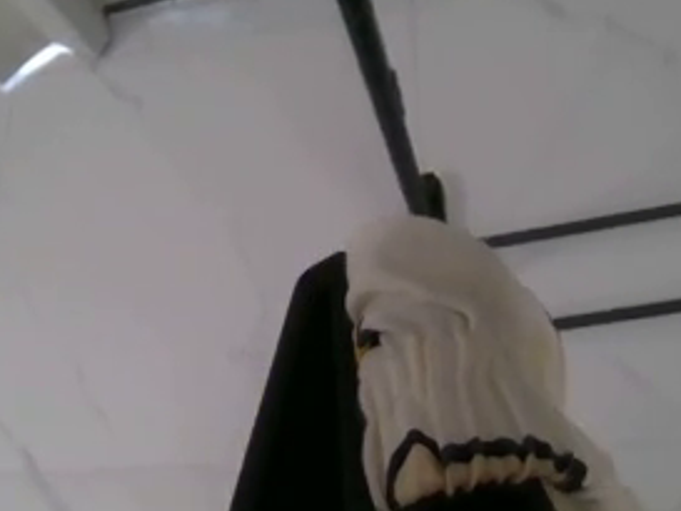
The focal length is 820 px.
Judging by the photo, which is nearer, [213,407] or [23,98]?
[213,407]

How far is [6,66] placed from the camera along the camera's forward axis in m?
1.547

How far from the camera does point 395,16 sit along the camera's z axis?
142.1 cm

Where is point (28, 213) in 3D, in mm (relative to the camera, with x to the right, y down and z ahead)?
(-561, -75, 1429)

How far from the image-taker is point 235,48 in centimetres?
147.4

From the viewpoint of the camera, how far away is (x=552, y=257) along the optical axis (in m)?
1.183

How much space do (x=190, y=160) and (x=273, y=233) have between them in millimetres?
217

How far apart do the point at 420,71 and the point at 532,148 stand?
239 millimetres

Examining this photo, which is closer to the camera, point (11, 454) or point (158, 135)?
point (11, 454)

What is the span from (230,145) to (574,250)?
591 millimetres

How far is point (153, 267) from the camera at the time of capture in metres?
1.325

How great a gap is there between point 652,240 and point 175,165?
0.769 m

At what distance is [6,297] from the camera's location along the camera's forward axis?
1367 millimetres

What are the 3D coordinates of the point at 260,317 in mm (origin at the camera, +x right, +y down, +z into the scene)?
(-124, 98, 1247)

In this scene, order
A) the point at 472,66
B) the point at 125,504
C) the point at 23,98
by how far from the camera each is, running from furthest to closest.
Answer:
the point at 23,98
the point at 472,66
the point at 125,504

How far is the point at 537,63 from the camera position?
1324mm

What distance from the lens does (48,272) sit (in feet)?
4.489

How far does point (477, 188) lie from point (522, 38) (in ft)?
0.914

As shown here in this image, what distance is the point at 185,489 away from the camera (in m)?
1.159

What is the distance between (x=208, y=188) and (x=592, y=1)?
0.692 m

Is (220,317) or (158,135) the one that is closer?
(220,317)

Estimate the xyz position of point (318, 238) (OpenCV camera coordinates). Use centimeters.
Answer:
(-3.7, -2.5, 128.0)

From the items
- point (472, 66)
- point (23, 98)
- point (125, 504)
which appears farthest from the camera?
point (23, 98)
